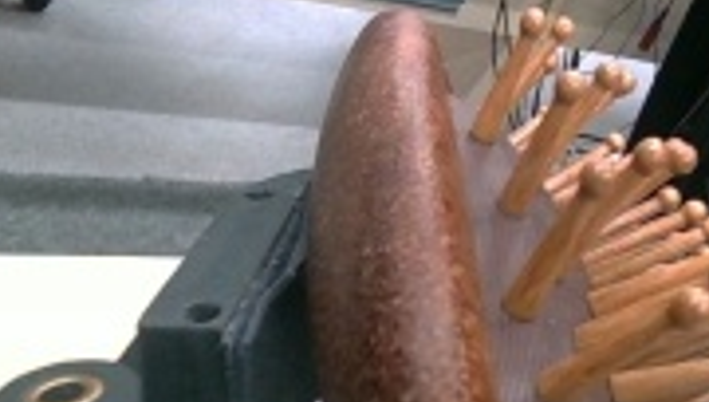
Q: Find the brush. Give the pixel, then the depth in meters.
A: column 411, row 360, 0.05 m
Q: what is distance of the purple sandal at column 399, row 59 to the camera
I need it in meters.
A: Not in this picture
